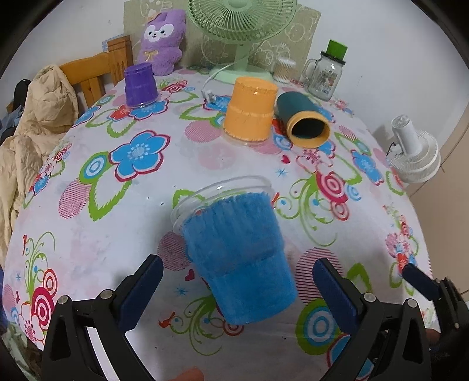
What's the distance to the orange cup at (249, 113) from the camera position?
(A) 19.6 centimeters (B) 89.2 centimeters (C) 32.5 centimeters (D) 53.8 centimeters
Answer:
A
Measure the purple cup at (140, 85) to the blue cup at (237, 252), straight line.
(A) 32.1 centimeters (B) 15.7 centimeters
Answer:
A
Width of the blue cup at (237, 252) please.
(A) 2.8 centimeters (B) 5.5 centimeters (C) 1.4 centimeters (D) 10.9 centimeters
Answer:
B
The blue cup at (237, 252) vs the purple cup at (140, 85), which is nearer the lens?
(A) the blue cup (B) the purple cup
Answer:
A
